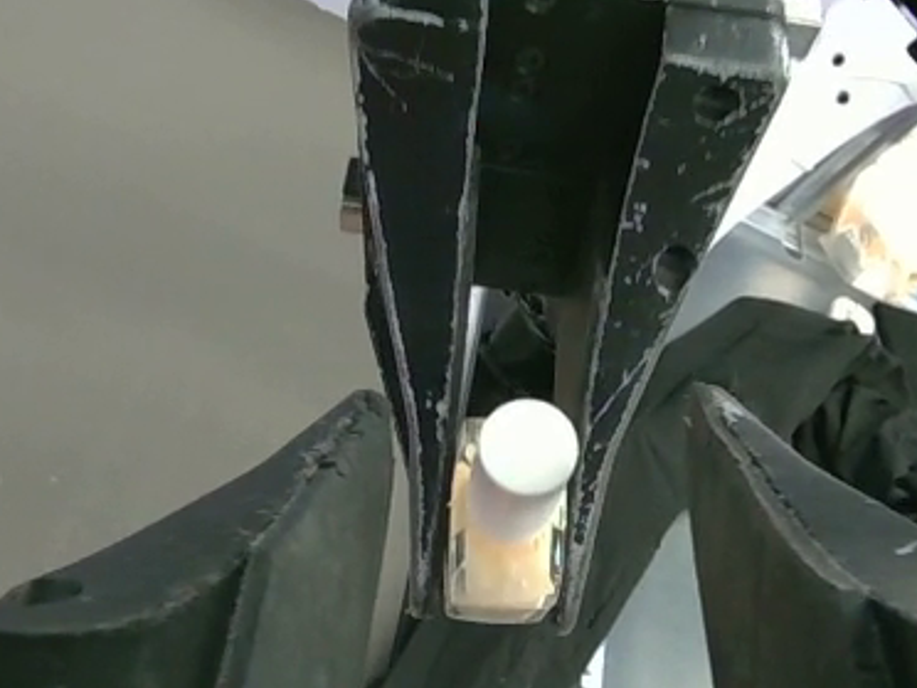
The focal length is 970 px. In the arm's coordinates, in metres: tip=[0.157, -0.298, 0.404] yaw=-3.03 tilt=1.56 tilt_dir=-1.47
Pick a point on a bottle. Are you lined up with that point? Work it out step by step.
Bottle: pixel (504, 556)
Spot straight below the gripper: (533, 409)
Error right in the picture ≈ 0.010 m (measured parallel to the ground, though from here the point appears left of the landing spot)
Error up in the picture ≈ -0.010 m
Picture right, in the arm's axes = (cos(yaw), sin(yaw)) = (cos(-3.03), sin(-3.03)) = (-0.994, -0.111)
Picture up, in the arm's axes = (-sin(yaw), cos(yaw)) = (0.111, -0.994)
Move = error right * picture right + error up * picture up = 0.010 * (-0.994, -0.111) + (-0.010) * (0.111, -0.994) = (-0.011, 0.009) m
Target = tip + move = (0.157, -0.298) + (-0.011, 0.009) = (0.146, -0.289) m
Distance to move = sqrt((-0.011)^2 + 0.009^2) = 0.014 m
Lined up (within 0.02 m)? 0.014 < 0.02, so yes
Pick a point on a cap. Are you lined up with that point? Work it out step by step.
Cap: pixel (528, 445)
Spot straight below the gripper: (533, 409)
Error right in the picture ≈ -0.001 m
Error up in the picture ≈ -0.007 m
Picture right, in the arm's axes = (cos(yaw), sin(yaw)) = (cos(-3.03), sin(-3.03)) = (-0.994, -0.111)
Picture up, in the arm's axes = (-sin(yaw), cos(yaw)) = (0.111, -0.994)
Move = error right * picture right + error up * picture up = -0.001 * (-0.994, -0.111) + (-0.007) * (0.111, -0.994) = (0.000, 0.007) m
Target = tip + move = (0.157, -0.298) + (0.000, 0.007) = (0.157, -0.291) m
Distance to move = sqrt(0.000^2 + 0.007^2) = 0.007 m
Lined up (within 0.02 m)? 0.007 < 0.02, so yes
